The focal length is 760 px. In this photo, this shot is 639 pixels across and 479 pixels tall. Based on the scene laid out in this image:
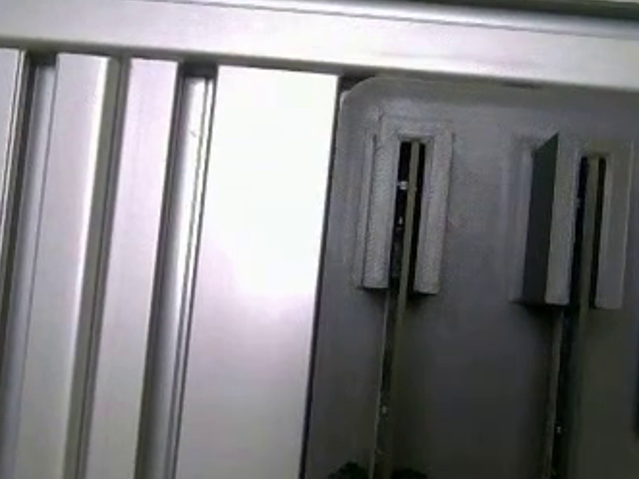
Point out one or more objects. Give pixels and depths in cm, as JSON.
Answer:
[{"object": "grey holder", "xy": [468, 439], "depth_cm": 17.3}, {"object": "ram", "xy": [385, 377], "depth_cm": 17.5}]

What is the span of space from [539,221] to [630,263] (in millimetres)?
24

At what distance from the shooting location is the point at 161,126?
0.19m

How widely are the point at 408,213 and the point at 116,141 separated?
0.244 ft

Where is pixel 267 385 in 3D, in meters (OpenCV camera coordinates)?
(-0.012, 0.035, 0.181)

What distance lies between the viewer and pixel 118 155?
0.617 ft

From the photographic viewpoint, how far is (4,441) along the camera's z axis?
0.602 feet

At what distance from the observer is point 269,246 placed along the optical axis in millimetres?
184

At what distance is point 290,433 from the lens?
0.18m

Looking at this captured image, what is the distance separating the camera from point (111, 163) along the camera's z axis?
0.19 m

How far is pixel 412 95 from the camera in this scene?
18.4 cm

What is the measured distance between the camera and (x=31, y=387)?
183 millimetres

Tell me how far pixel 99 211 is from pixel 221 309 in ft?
0.13

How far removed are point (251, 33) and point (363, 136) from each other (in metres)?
0.04

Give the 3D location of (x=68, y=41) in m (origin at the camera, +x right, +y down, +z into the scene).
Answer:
(-0.062, -0.049, 0.189)
